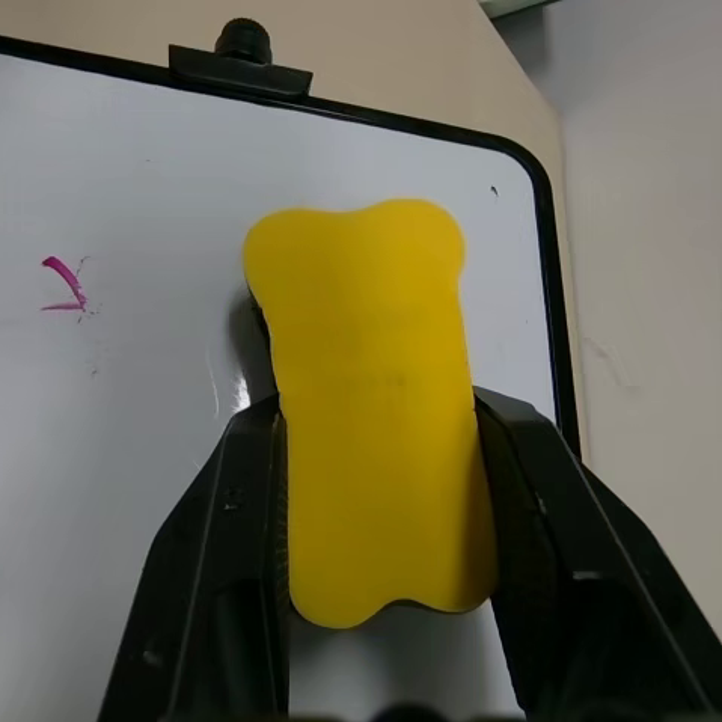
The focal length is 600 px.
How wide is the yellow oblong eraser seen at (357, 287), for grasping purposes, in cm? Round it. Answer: 3cm
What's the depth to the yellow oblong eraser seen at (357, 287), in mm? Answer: 96mm
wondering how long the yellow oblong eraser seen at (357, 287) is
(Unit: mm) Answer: 61mm
